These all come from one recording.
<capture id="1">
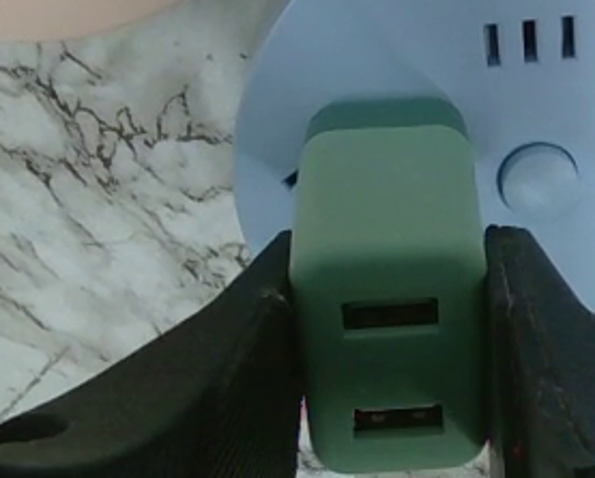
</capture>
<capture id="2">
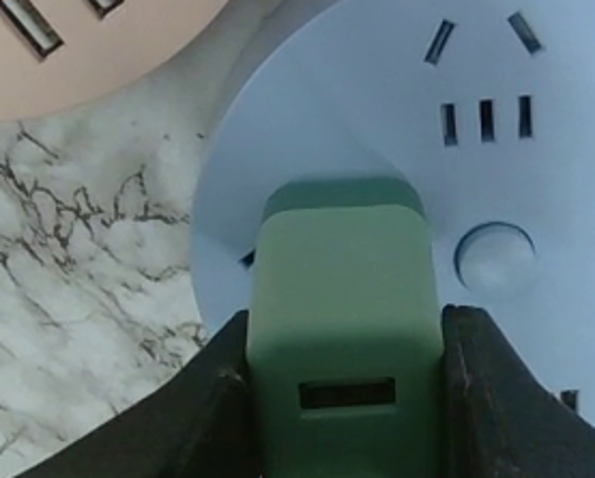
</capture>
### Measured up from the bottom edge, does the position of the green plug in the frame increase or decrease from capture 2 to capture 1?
Increase.

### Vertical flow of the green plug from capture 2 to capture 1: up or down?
Up.

